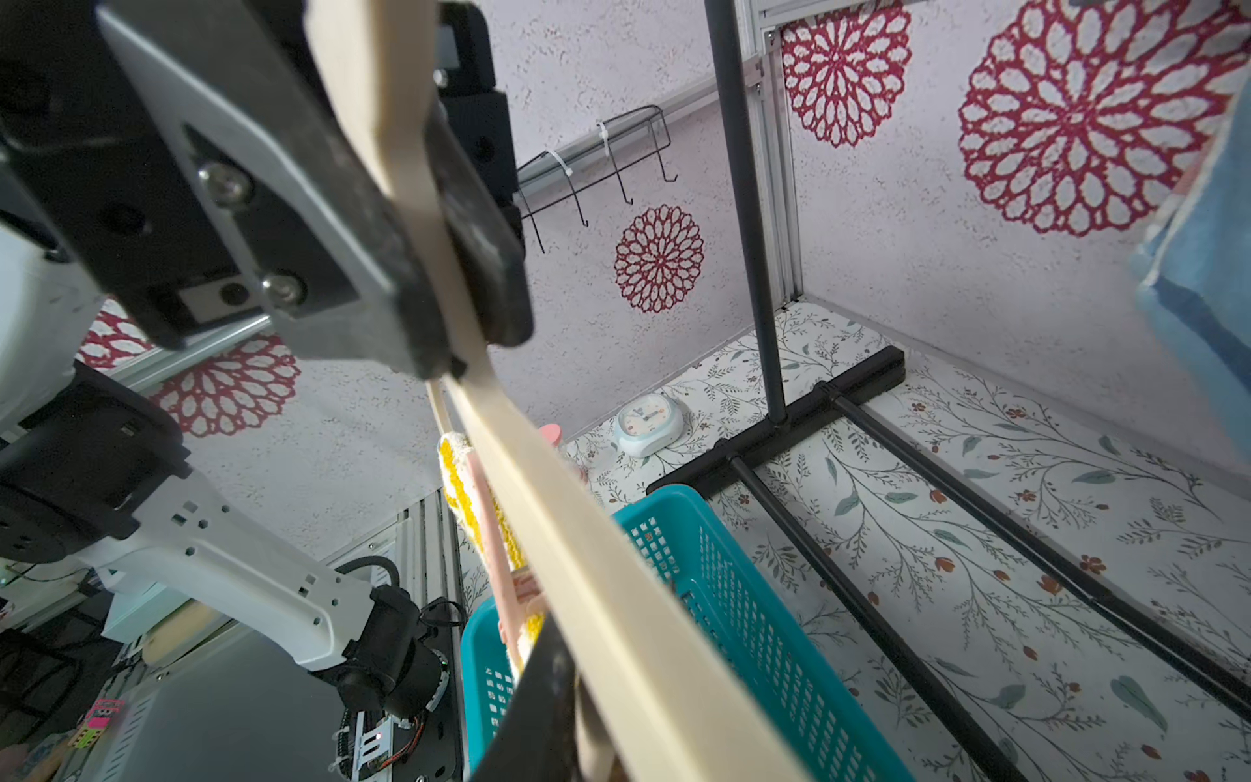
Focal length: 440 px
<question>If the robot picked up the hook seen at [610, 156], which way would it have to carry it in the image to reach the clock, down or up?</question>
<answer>down</answer>
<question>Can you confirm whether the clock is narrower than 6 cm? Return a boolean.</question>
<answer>false</answer>
